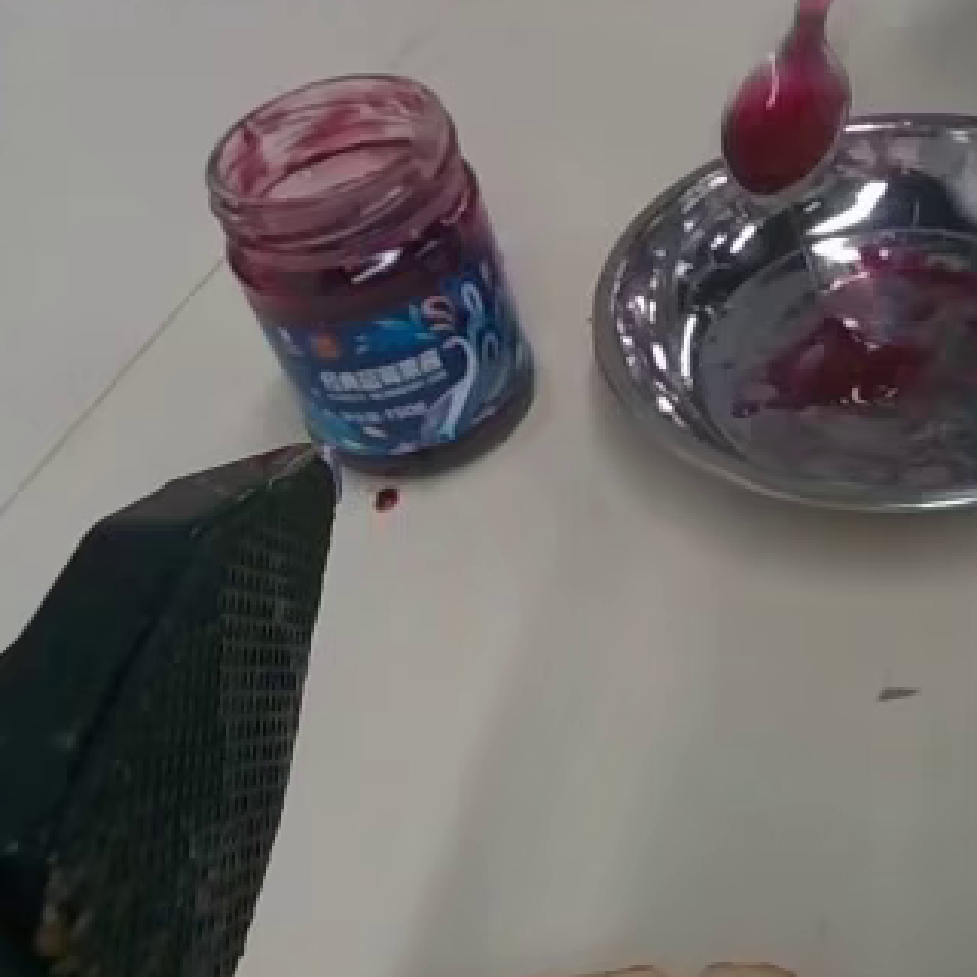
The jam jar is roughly 5.1 cm across.
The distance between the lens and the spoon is 29.0 cm.
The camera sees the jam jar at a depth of 23.7 cm.
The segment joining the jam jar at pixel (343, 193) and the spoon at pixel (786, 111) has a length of 11.1 cm.
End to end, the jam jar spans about 8.9 cm.
